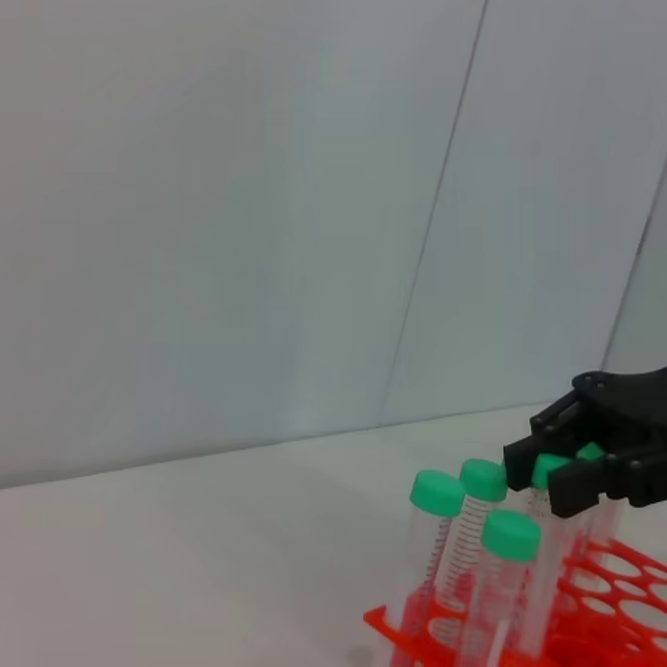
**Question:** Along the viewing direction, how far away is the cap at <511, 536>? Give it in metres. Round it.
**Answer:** 0.32 m

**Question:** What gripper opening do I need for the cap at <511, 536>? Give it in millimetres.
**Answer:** 20 mm

